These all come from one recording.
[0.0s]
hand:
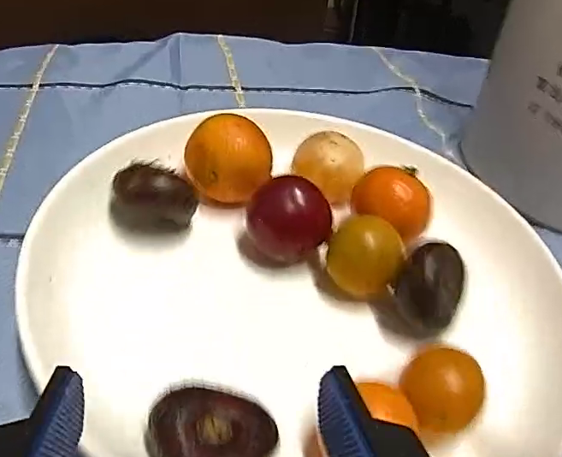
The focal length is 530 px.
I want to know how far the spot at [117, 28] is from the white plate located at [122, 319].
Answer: Around 86.0cm.
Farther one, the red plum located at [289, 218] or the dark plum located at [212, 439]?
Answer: The red plum.
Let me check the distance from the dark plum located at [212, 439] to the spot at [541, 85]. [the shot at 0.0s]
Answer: Around 29.4cm.
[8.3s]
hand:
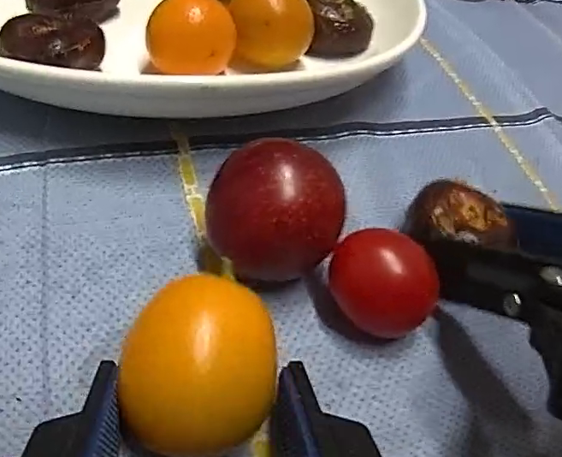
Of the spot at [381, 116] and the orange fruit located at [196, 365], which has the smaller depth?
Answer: The orange fruit located at [196, 365].
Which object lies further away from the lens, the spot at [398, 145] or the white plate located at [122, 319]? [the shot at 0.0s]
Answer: The spot at [398, 145].
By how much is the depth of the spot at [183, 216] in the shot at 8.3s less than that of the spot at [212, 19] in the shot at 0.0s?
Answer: 80.5cm.
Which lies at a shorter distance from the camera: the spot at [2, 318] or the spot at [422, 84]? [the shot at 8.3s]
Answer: The spot at [2, 318].
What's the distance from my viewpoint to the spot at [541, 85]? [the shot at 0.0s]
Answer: Around 30.7cm.
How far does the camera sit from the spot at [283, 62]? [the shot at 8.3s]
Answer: Around 21.2cm.
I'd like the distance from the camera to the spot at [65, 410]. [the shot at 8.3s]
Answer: Around 11.7cm.
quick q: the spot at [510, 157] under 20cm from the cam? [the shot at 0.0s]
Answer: Nope.
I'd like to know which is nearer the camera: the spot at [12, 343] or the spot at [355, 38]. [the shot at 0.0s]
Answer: The spot at [12, 343].
